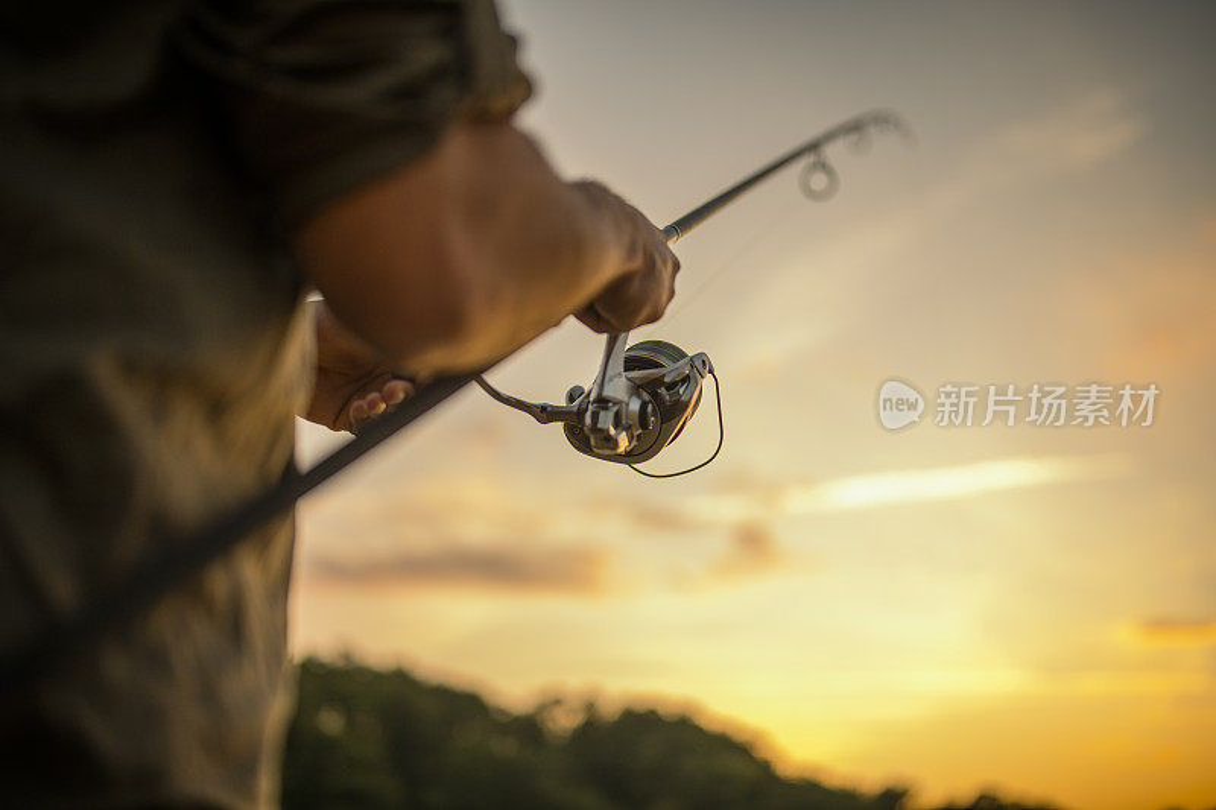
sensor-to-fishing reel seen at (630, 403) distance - 116 cm
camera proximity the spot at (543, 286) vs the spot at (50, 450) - The spot at (50, 450)
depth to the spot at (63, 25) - 73 cm
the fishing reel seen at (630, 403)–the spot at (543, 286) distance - 35 cm
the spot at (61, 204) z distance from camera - 72 cm
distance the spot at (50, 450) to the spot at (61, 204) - 9 cm
